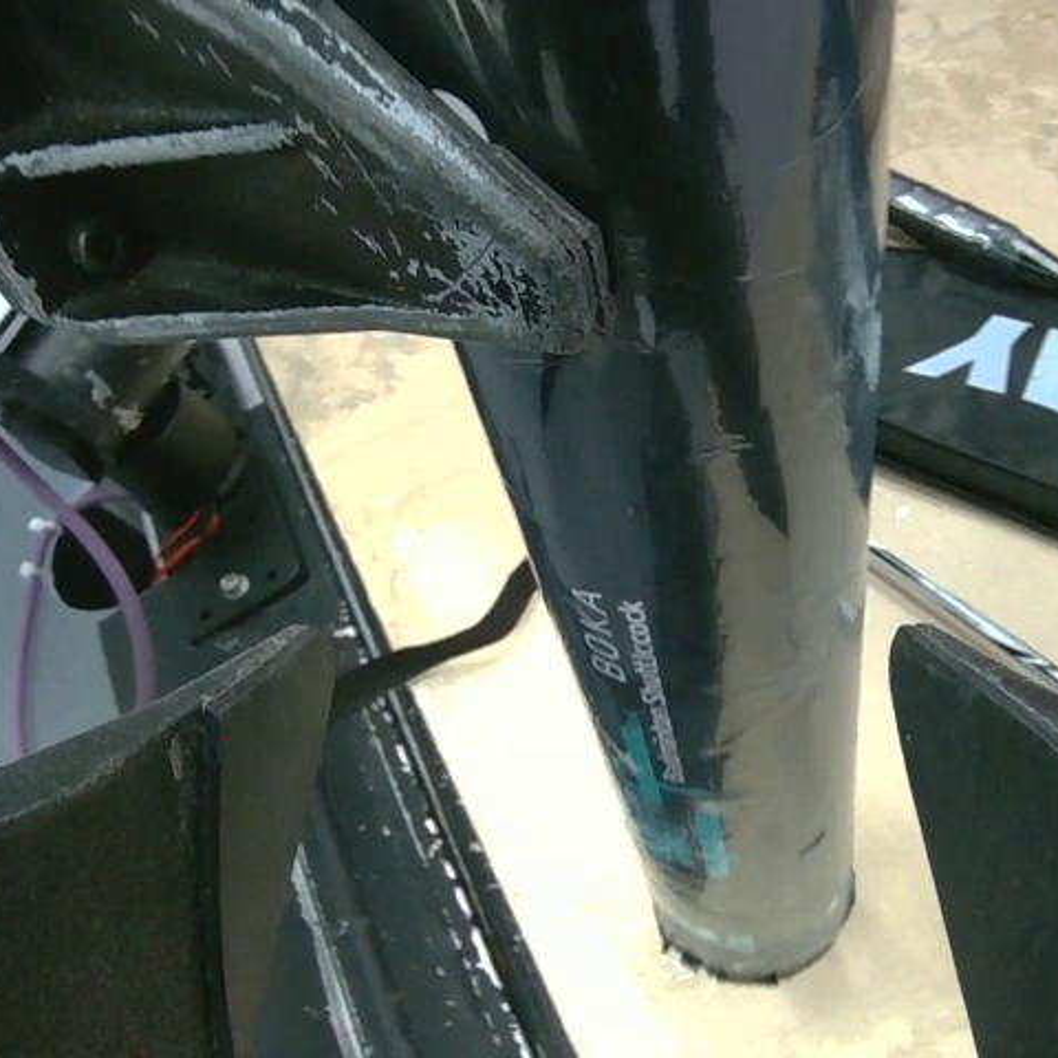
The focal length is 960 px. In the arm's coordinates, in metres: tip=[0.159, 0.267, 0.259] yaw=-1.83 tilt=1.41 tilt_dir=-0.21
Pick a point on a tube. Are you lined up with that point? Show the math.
Tube: pixel (726, 552)
Where the gripper would land if lowered straight down: (664, 712)
Gap right in the image ≈ 0.020 m
Gap up in the image ≈ 0.010 m
Image right, in the arm's axes = (cos(yaw), sin(yaw)) = (cos(-1.83), sin(-1.83)) = (-0.256, -0.967)
Image up, in the arm's axes = (-sin(yaw), cos(yaw)) = (0.967, -0.256)
Move = gap right × image right + gap up × image up = 0.020 × (-0.256, -0.967) + 0.010 × (0.967, -0.256) = (0.005, -0.022) m
Target = tip + move = (0.159, 0.267) + (0.005, -0.022) = (0.164, 0.245) m
Distance to move = √(0.005² + (-0.022)²) = 0.023 m
Lined up (within 0.02 m)? 0.023 ≥ 0.02, so no
